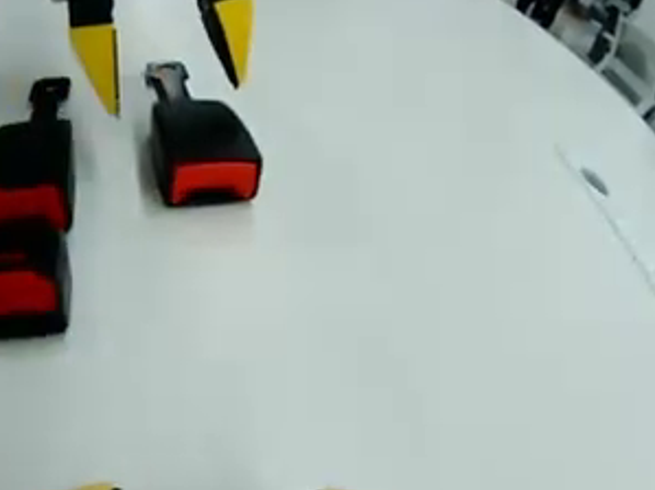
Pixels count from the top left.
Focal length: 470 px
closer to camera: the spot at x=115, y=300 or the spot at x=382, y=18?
spot at x=115, y=300
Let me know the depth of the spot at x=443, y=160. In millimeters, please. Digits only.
345
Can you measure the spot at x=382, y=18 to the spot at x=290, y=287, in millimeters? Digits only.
473
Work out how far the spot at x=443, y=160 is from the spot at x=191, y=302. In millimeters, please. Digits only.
231
